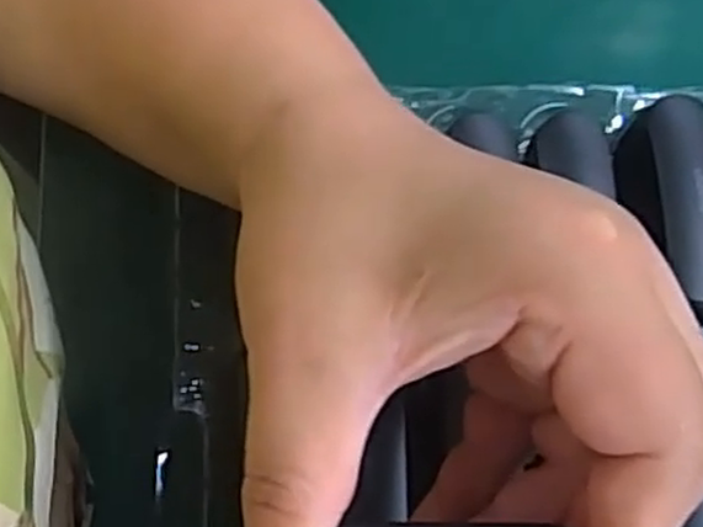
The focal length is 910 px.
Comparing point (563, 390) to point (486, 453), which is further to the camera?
point (486, 453)

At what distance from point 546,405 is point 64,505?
0.148 metres

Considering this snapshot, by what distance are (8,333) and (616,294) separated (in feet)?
0.473

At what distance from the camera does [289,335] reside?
0.185 metres

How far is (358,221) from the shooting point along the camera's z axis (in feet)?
0.628

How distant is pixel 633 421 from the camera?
173 mm

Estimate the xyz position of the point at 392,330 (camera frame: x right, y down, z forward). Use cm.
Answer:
(0.8, 1.4, 18.6)

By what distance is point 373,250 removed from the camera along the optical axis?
0.188m

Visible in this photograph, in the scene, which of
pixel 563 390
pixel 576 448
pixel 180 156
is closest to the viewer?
pixel 563 390

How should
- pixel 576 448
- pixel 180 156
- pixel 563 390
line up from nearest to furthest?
1. pixel 563 390
2. pixel 576 448
3. pixel 180 156

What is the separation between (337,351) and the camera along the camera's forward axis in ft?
0.605

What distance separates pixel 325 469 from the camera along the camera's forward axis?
0.181 m

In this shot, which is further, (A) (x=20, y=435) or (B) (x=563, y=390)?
(A) (x=20, y=435)

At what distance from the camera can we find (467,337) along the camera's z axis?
0.596 ft

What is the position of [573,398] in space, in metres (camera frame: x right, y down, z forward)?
(0.042, 0.026, 0.176)

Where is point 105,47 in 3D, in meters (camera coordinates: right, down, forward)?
(-0.066, -0.058, 0.242)

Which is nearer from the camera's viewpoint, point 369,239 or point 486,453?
point 369,239

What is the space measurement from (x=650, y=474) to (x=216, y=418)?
5.88 inches

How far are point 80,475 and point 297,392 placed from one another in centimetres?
12.5

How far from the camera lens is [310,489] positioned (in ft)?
0.590

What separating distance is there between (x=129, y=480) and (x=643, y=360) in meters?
0.204

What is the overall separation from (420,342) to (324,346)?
19 mm

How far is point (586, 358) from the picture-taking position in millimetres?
173
